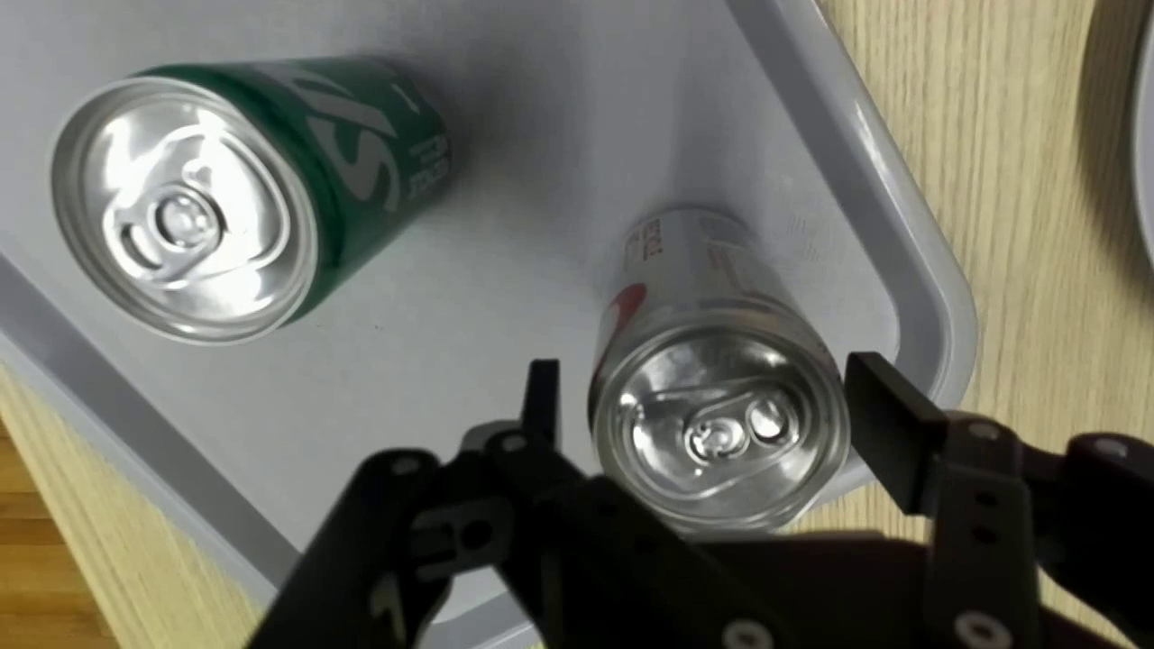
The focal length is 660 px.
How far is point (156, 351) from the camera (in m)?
0.26
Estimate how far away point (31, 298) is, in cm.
25.1
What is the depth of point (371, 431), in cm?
26.8
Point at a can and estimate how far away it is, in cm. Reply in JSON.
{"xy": [246, 172], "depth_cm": 12.5}
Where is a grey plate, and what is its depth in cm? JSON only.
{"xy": [627, 118], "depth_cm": 21.8}
